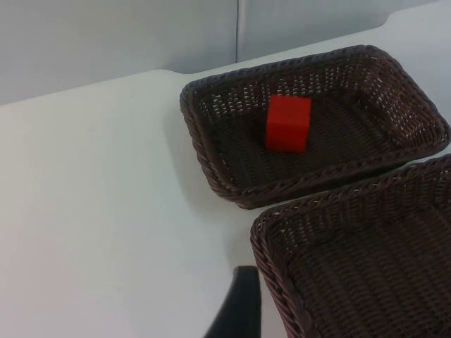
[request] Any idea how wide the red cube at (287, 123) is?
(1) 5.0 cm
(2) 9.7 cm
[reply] (1)
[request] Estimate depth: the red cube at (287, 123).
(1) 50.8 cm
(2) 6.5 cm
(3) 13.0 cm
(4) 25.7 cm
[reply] (1)
